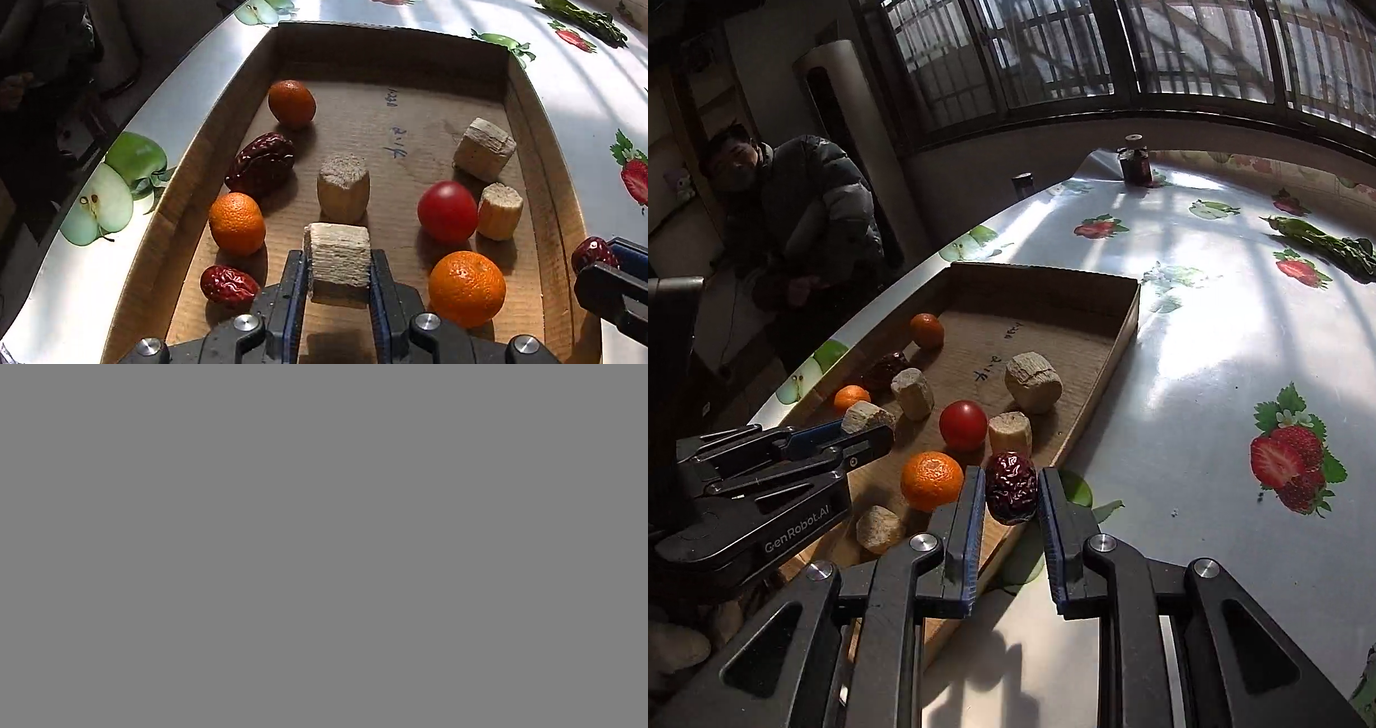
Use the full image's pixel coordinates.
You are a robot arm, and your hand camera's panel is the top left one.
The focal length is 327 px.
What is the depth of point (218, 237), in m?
0.144
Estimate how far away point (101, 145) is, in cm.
111.8
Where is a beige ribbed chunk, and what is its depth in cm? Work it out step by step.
Pixel: (336, 261)
Edges: (333, 305), (338, 224)
Apparent span = sqrt((338 - 333)^2 + (305 - 224)^2) = 81 px
True span: about 3.0 cm
Distance = focal length * true span / apparent span = 327 * 3.0 / 81 = 12.1 cm
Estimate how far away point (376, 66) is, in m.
0.264
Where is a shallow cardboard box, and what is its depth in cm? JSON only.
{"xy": [551, 156], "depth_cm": 16.7}
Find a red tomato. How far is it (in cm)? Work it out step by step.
Pixel: (448, 211)
Edges: (430, 236), (467, 189)
Apparent span = sqrt((467 - 430)^2 + (236 - 189)^2) = 60 px
True span: about 2.9 cm
Distance = focal length * true span / apparent span = 327 * 2.9 / 60 = 15.8 cm
